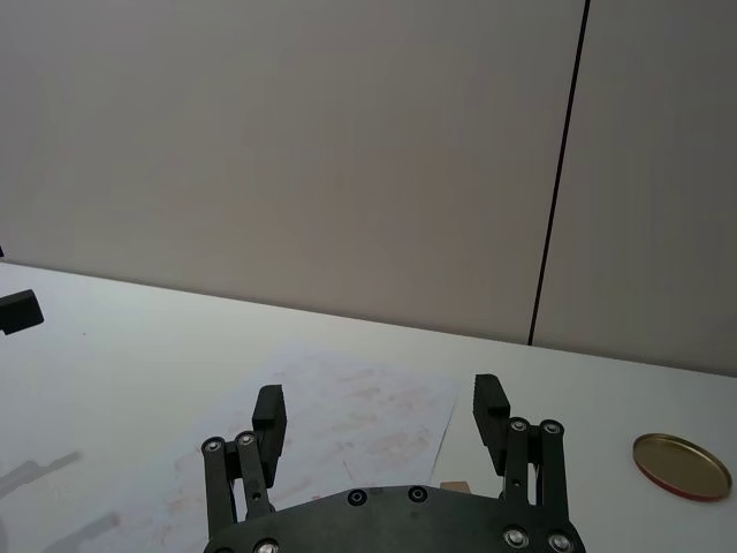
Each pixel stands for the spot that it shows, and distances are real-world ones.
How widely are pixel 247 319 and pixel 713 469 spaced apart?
0.483m

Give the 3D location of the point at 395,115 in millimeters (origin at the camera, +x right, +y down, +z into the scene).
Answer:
(31, -167, 468)

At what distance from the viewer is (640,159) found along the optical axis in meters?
0.420

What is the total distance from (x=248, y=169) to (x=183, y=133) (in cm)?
9.2

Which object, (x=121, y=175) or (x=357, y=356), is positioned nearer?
(x=357, y=356)

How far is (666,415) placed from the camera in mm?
416

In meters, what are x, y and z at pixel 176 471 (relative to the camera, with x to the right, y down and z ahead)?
(-0.148, 0.153, 0.354)

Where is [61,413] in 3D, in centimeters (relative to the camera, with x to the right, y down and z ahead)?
(-27.8, 12.5, 41.1)

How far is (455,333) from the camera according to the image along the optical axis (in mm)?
551

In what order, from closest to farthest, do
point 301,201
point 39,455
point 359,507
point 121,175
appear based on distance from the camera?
point 359,507 < point 39,455 < point 301,201 < point 121,175

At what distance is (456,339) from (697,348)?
0.823ft

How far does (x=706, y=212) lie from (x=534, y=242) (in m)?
0.154

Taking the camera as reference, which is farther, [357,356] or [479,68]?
[357,356]

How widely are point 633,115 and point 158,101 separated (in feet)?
1.678

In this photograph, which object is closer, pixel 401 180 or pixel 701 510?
pixel 701 510

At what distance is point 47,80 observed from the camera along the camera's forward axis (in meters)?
0.568

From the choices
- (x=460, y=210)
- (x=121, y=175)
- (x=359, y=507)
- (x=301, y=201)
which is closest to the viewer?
(x=359, y=507)

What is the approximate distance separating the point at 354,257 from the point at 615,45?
0.332 metres

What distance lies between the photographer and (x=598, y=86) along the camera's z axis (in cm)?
40.6

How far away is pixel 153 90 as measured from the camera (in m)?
0.534

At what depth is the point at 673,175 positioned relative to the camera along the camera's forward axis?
417mm

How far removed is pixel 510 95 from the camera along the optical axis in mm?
430

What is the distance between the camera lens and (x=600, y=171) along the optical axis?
434 mm
